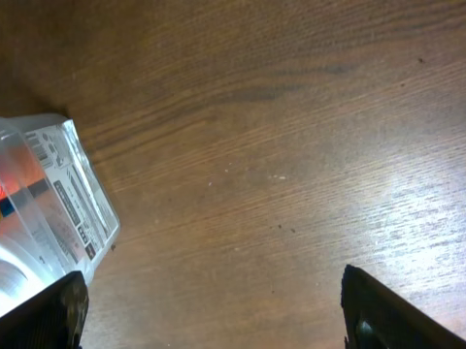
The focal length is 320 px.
(1) To center the gripper on the container located at <50, 241>, go left or right?
Solution: Measured against the claw, the container located at <50, 241> lies left.
(2) Along the approach axis only, how far from the fingertips to the container located at <50, 241> (m)?
Solution: The container located at <50, 241> lies ahead of the gripper tips, along the gripper axis, by 0.07 meters.
